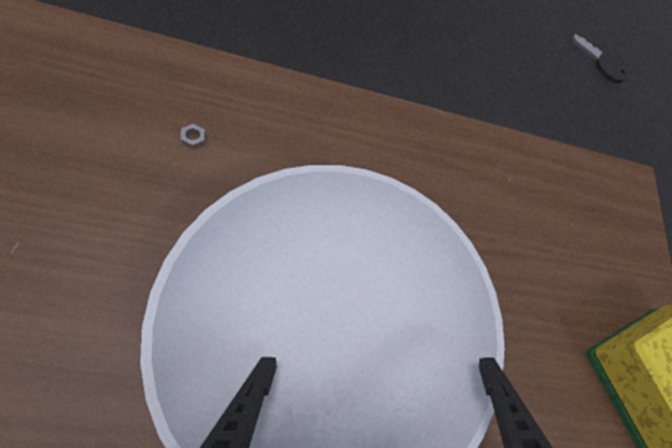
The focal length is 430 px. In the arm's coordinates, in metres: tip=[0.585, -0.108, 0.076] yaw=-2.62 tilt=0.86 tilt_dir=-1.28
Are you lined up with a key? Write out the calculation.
Key: pixel (605, 61)
Going straight down, the gripper lands at: (365, 366)
Error right in the image ~ 0.169 m
Error up in the image ~ 0.208 m
Image right, in the arm's axes = (cos(yaw), sin(yaw)) = (cos(-2.62), sin(-2.62)) = (-0.867, -0.498)
Image up, in the arm's axes = (-sin(yaw), cos(yaw)) = (0.498, -0.867)
Move = error right * image right + error up * image up = 0.169 * (-0.867, -0.498) + 0.208 * (0.498, -0.867) = (-0.043, -0.264) m
Goal = tip + move = (0.585, -0.108) + (-0.043, -0.264) = (0.542, -0.372) m
Length of the move = sqrt((-0.043)**2 + (-0.264)**2) = 0.267 m
Lined up (within 0.02 m)? 0.267 >= 0.02, so no
